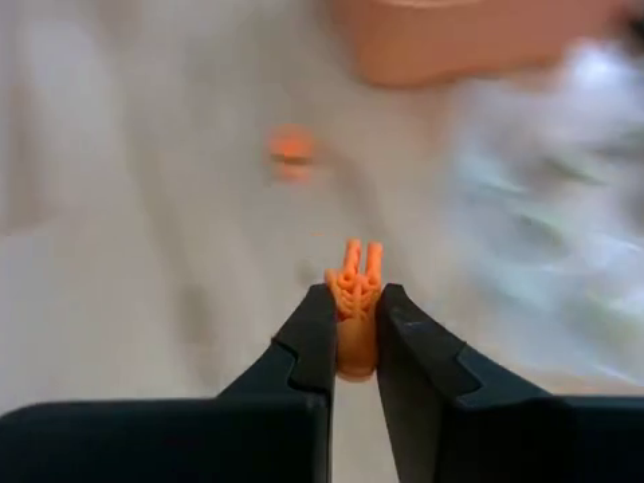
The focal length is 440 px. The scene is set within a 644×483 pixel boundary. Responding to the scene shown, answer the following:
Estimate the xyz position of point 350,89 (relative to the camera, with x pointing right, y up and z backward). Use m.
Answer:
(0.019, 0.099, -0.283)

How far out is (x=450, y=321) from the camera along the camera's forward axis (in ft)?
0.767

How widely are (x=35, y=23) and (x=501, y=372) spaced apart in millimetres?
358

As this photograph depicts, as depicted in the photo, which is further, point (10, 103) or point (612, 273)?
point (10, 103)

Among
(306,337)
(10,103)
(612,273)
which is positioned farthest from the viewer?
(10,103)

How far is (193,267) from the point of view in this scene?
0.239 metres

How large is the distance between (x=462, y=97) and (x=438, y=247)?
10.7 cm

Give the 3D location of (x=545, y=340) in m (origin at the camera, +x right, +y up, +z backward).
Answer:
(0.119, -0.053, -0.231)

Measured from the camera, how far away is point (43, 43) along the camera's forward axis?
28.7 cm

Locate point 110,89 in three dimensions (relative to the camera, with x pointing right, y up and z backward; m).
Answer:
(-0.134, 0.097, -0.277)

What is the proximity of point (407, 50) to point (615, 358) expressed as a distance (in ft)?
0.661

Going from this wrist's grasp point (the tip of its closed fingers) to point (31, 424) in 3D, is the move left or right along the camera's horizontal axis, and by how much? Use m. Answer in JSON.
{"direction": "left", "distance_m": 0.034}

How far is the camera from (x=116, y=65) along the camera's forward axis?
28.3 cm

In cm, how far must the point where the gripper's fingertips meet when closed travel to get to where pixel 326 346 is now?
3.7

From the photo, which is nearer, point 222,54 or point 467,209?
point 467,209

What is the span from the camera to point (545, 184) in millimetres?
263

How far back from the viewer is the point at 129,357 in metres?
0.222

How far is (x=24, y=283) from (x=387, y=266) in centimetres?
19.6

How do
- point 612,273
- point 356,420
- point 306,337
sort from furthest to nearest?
point 612,273 > point 356,420 > point 306,337

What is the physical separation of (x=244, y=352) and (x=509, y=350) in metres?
0.138

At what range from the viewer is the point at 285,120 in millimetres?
273

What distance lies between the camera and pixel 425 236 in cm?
25.0

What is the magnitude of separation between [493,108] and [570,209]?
0.081 m

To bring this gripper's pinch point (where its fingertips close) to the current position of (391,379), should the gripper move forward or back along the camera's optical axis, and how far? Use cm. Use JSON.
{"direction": "back", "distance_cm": 1.8}

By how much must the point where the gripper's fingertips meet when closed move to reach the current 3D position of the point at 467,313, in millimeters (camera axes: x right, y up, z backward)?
(68, -21, -127)

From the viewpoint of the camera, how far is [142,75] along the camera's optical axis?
281 mm
